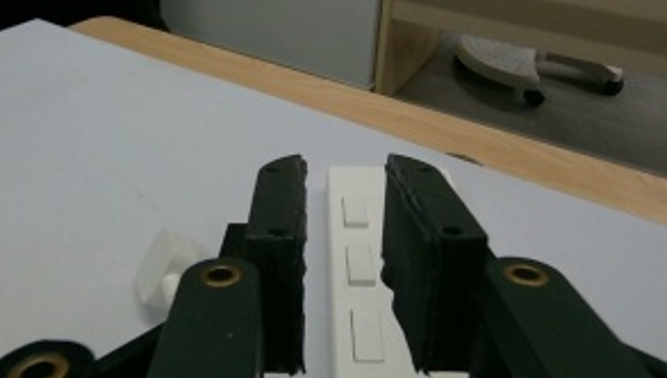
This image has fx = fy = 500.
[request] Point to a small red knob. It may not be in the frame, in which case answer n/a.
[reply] n/a
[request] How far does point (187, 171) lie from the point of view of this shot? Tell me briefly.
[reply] Depth: 373 mm.
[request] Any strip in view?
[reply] yes
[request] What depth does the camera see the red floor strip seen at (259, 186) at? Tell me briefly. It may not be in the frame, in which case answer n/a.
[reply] n/a
